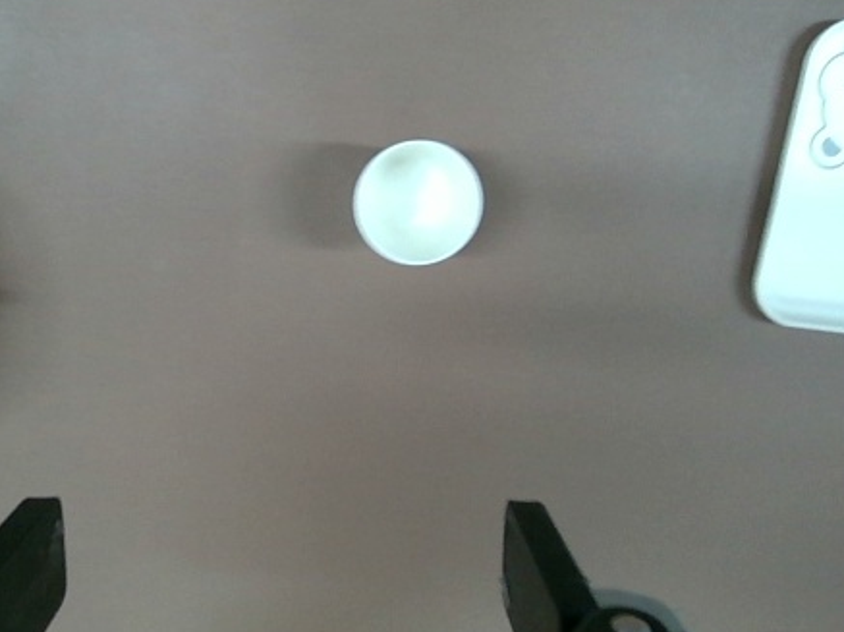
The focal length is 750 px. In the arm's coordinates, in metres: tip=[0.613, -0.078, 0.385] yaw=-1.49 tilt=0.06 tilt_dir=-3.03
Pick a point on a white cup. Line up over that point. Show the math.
White cup: at (422, 190)
Going straight down, the gripper lands at: (316, 265)
Offset right in the picture ~ 0.068 m
Offset up in the picture ~ 0.059 m
Picture right, in the arm's axes = (cos(yaw), sin(yaw)) = (cos(-1.49), sin(-1.49)) = (0.081, -0.997)
Picture up, in the arm's axes = (-sin(yaw), cos(yaw)) = (0.997, 0.081)
Move = offset right * picture right + offset up * picture up = 0.068 * (0.081, -0.997) + 0.059 * (0.997, 0.081) = (0.064, -0.063) m
Goal = tip + move = (0.613, -0.078) + (0.064, -0.063) = (0.677, -0.141) m
Distance to move = sqrt(0.064**2 + (-0.063)**2) = 0.090 m
Lined up before the move (within 0.02 m)? 0.090 >= 0.02, so no
